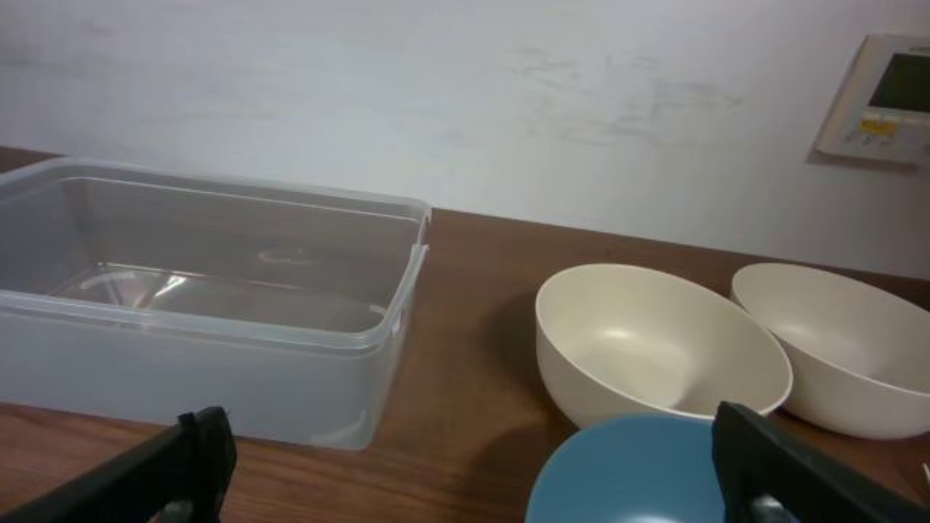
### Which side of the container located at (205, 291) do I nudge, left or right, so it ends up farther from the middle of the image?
Right.

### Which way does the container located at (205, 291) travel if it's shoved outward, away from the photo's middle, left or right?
Left.

